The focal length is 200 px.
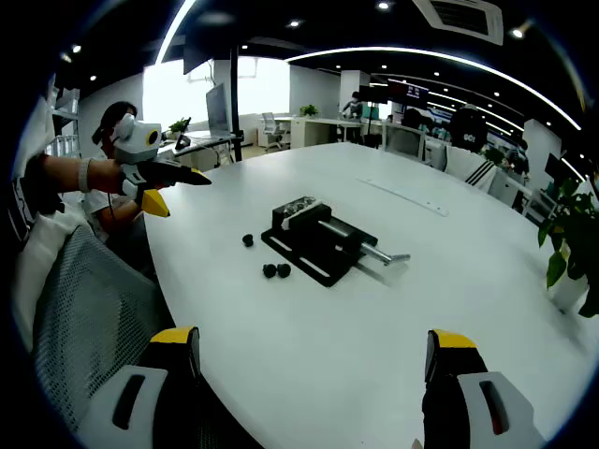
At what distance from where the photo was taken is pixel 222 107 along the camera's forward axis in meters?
0.65

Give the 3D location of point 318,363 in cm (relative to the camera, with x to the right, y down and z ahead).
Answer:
(1.0, 12.6, 17.1)

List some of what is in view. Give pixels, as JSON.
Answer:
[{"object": "mesh chair", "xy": [85, 319]}]

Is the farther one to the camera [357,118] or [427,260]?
[357,118]

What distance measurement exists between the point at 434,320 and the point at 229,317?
0.26m

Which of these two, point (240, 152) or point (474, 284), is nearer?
point (474, 284)

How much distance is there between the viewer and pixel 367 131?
11.680 ft

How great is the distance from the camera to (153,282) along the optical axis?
233mm

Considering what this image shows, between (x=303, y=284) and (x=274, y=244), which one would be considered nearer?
(x=303, y=284)

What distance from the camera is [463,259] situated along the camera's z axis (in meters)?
0.30

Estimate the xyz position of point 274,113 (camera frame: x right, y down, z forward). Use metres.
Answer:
(-0.861, -3.145, 4.266)

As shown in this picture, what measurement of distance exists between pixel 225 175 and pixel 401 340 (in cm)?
65.0

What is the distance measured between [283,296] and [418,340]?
0.580 ft

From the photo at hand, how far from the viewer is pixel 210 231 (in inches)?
13.51

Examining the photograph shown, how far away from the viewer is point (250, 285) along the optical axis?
0.25 m

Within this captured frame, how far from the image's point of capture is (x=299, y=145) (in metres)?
3.70

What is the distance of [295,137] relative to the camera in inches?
145.97

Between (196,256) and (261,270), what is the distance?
11.9 cm
